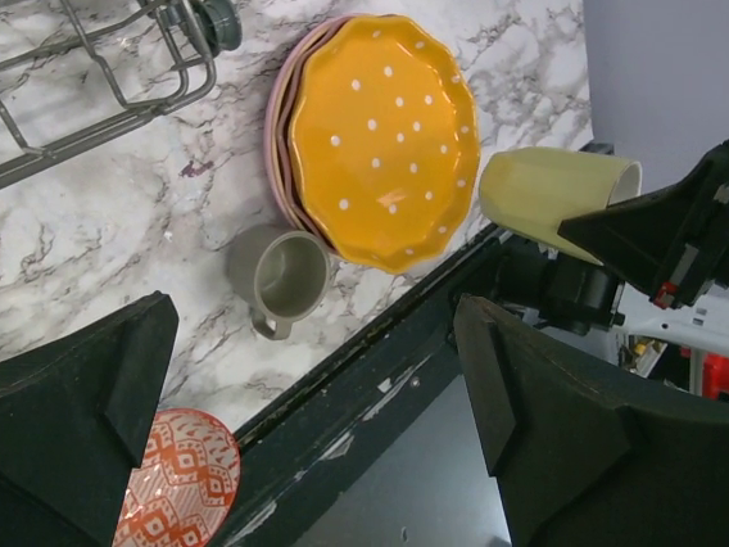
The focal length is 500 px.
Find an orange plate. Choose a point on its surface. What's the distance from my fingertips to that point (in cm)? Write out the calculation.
Where the fingertips would meet: at (313, 309), depth ≈ 14.9 cm
Orange plate: at (385, 149), depth ≈ 40.2 cm
Ahead = object depth - fingertip depth = 40.2 - 14.9 = 25.3 cm
Right of the fingertips ≈ 4.6 cm
Down from the fingertips ≈ -9.5 cm
Total distance = √(ahead² + right² + down²) = √(25.3² + 4.6² + (-9.5)²) = 27.4 cm
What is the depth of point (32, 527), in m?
0.084
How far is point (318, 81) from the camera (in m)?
0.357
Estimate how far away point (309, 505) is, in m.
0.480
